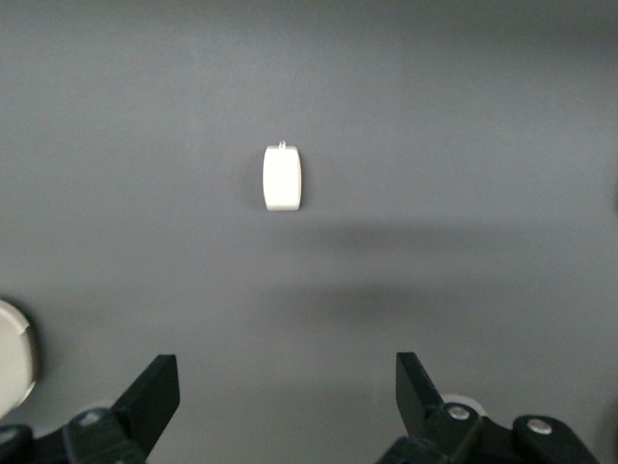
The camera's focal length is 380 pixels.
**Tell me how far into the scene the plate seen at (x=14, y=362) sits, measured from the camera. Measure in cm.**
It's 39.9 centimeters away.

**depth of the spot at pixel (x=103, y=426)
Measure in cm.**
10.3 centimeters or so.

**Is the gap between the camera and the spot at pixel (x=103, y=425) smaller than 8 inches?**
Yes

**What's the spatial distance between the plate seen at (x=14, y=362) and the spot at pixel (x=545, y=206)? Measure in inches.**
Roughly 23.8 inches in a straight line.

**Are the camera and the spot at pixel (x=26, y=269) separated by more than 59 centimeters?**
No

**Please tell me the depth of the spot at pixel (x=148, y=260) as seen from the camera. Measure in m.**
I'd say 0.419 meters.

